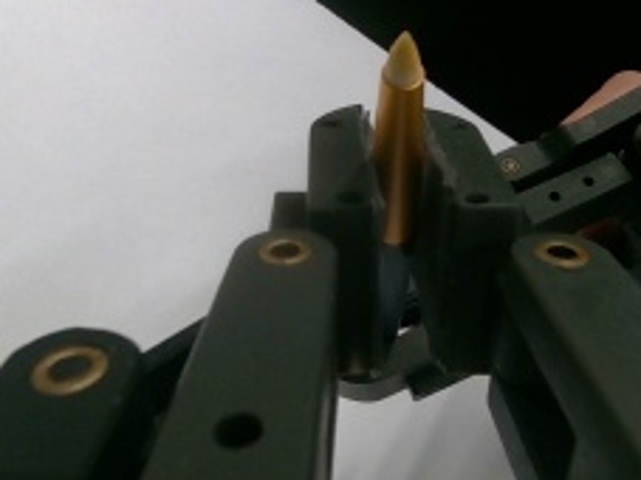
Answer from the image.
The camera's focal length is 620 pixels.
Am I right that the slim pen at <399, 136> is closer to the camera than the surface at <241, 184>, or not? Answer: yes
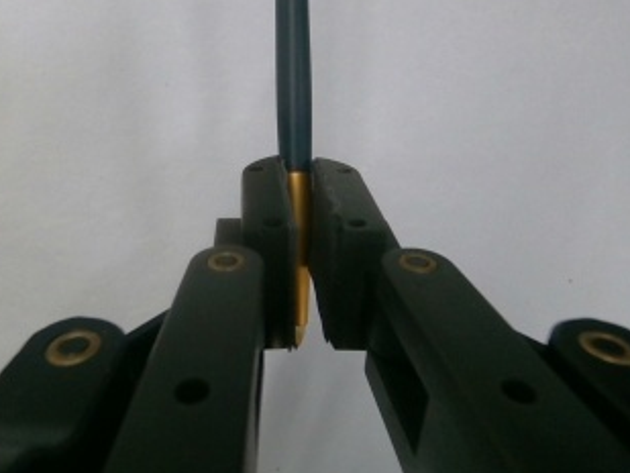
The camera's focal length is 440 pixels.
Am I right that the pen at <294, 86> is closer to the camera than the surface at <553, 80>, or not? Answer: yes
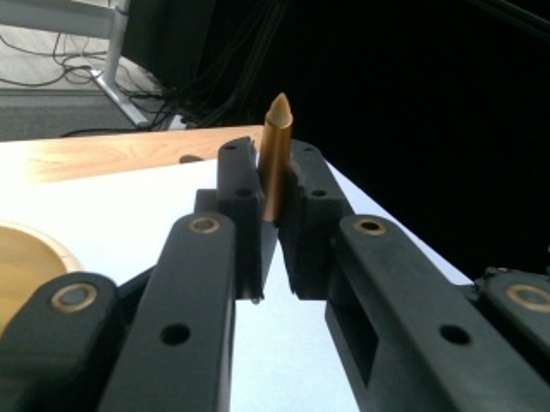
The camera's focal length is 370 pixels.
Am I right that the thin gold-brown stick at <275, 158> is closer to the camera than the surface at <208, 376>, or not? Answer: no
